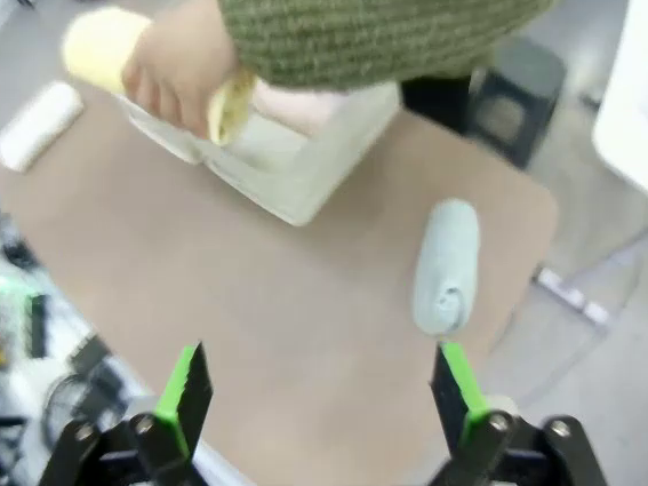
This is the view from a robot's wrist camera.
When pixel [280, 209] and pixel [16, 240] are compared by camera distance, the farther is pixel [16, 240].
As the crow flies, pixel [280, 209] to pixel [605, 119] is 23.6 in.
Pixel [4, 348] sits 30.5 in from the camera.
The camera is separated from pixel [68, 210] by 27.2 in.
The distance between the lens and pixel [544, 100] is 45.4 in.
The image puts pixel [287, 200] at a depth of 21.5 in.
